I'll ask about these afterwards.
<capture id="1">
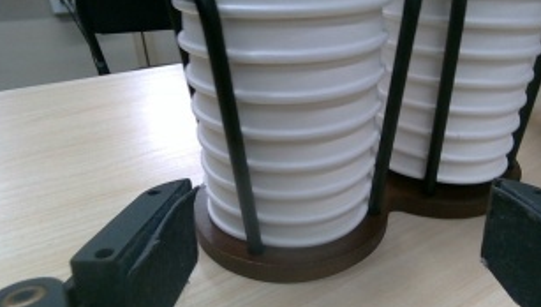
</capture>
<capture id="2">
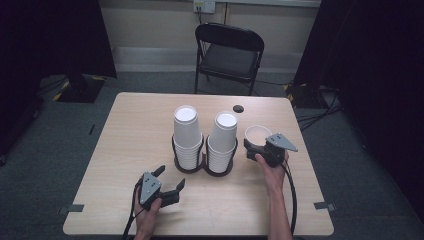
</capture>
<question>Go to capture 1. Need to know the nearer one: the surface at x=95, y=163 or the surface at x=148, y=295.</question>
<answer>the surface at x=148, y=295</answer>
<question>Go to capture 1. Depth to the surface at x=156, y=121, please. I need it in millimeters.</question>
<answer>about 345 mm</answer>
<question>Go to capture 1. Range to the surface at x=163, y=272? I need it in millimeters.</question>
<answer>about 79 mm</answer>
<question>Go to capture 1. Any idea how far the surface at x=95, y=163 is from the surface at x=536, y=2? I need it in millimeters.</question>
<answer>about 280 mm</answer>
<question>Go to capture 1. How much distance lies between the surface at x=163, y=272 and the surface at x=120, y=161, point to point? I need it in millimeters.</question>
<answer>about 221 mm</answer>
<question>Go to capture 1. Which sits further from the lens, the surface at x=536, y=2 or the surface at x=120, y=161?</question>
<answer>the surface at x=120, y=161</answer>
